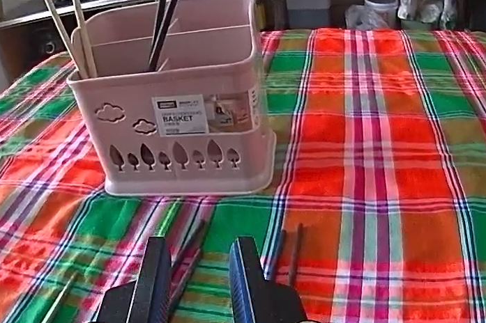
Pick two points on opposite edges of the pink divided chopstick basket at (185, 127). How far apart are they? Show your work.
True size ~ 14.2 cm
Edge pixels: (82, 112), (264, 89)
Apparent size = sqrt((264 - 82)**2 + (112 - 89)**2) = 183 px
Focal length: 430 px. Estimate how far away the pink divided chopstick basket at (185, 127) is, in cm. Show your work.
Depth = focal length * true size / apparent size = 430 * 14.2 / 183 = 33.4 cm
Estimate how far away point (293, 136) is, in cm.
39.1
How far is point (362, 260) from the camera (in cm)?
25.2
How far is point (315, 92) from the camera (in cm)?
45.6
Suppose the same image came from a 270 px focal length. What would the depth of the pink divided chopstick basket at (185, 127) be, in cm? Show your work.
Depth = focal length * true size / apparent size = 270 * 14.2 / 183 = 21.0 cm
